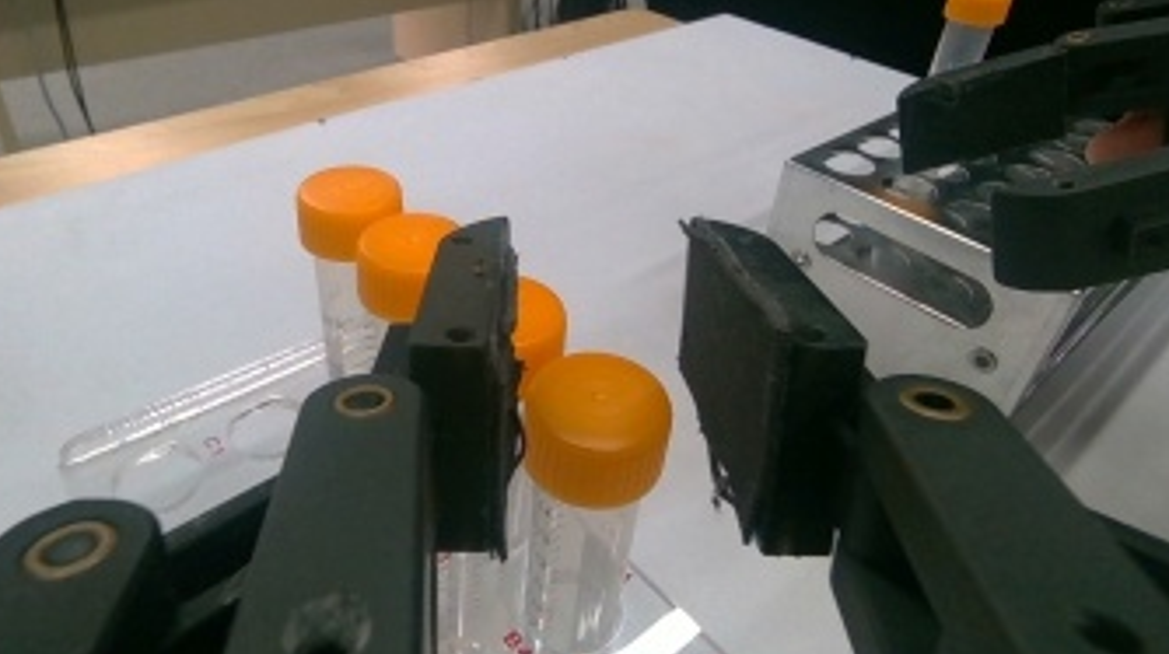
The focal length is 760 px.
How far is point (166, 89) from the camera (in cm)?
217.2
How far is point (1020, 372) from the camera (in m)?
0.243
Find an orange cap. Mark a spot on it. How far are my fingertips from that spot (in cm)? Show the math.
Where the fingertips would meet: at (588, 286), depth ≈ 11.2 cm
Orange cap: at (596, 421), depth ≈ 10.2 cm
Forward = object depth - fingertip depth = 10.2 - 11.2 = -1.0 cm
Right of the fingertips ≈ 0.0 cm
Down from the fingertips ≈ 1.8 cm
Distance = √(forward² + right² + down²) = √((-1.0)² + 0.0² + 1.8²) = 2.1 cm
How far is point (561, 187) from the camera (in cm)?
40.7
